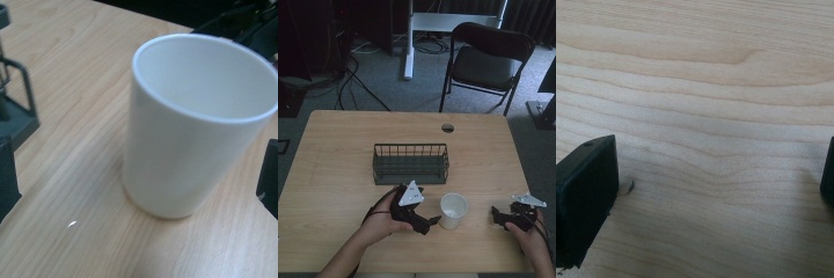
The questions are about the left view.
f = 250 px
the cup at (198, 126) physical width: 69 mm
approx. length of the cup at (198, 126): 112 mm
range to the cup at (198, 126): 106 mm
